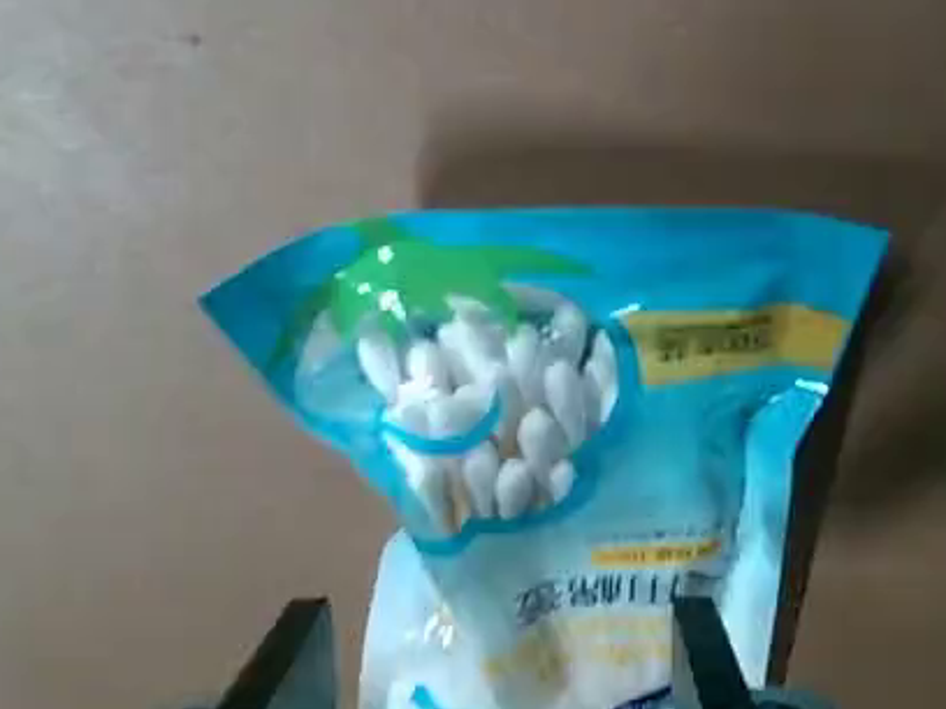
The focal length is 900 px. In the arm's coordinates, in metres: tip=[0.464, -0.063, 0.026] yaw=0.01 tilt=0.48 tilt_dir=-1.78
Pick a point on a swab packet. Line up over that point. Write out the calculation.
Swab packet: at (578, 397)
Spot straight below the gripper: (515, 587)
Gap right in the image ≈ 0.011 m
Gap up in the image ≈ 0.044 m
Image right, in the arm's axes = (cos(yaw), sin(yaw)) = (cos(0.01), sin(0.01)) = (1.000, 0.010)
Image up, in the arm's axes = (-sin(yaw), cos(yaw)) = (-0.010, 1.000)
Move = gap right × image right + gap up × image up = 0.011 × (1.000, 0.010) + 0.044 × (-0.010, 1.000) = (0.011, 0.044) m
Goal = tip + move = (0.464, -0.063) + (0.011, 0.044) = (0.475, -0.019) m
Distance to move = √(0.011² + 0.044²) = 0.045 m
Lined up to begin with (within 0.02 m)? 0.045 ≥ 0.02, so no
